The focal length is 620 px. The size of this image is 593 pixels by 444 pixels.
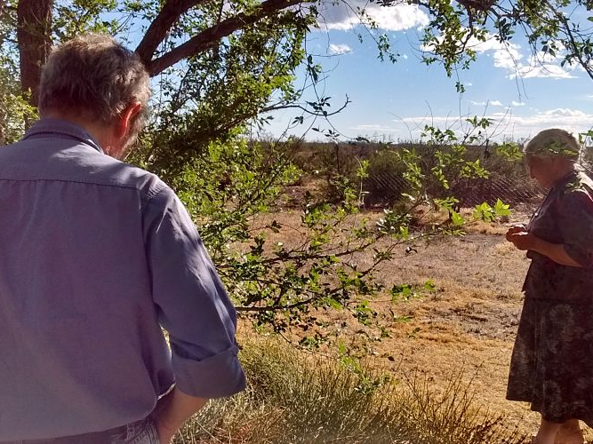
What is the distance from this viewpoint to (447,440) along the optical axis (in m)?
3.68

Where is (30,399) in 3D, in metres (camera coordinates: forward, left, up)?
(1.18, 0.51, -0.34)

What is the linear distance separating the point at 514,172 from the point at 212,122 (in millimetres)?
19828

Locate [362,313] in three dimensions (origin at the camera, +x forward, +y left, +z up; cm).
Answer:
(335, -36, -50)

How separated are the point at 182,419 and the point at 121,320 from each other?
305 millimetres

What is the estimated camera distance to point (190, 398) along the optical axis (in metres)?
1.28

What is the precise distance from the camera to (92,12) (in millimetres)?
3490

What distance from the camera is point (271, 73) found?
3579mm

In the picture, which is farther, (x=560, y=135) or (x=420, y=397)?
(x=420, y=397)

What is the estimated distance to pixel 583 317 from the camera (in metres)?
3.11

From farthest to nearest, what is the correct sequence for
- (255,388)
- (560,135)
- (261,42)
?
(255,388), (261,42), (560,135)

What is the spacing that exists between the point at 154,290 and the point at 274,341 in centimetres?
442

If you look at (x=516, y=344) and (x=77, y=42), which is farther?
(x=516, y=344)

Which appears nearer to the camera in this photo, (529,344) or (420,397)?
(529,344)

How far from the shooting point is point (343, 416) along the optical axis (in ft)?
12.4

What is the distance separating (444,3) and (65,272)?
2.75m

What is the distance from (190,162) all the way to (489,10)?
5.74 ft

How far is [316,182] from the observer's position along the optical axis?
4065 millimetres

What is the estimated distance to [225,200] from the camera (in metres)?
3.70

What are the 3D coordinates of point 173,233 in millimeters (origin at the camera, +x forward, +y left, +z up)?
(1178, 234, -23)

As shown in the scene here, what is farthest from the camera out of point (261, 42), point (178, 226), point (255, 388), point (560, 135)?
point (255, 388)

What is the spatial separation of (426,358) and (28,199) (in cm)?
627

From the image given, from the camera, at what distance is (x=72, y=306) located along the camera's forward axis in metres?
1.15
